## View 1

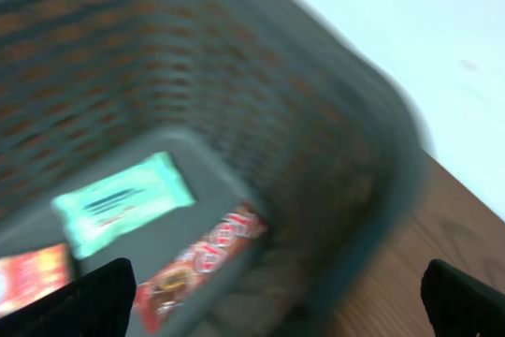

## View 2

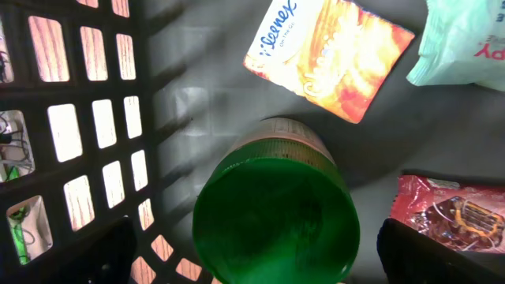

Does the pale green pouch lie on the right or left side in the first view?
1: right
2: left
2
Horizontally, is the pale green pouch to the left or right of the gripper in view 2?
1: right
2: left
1
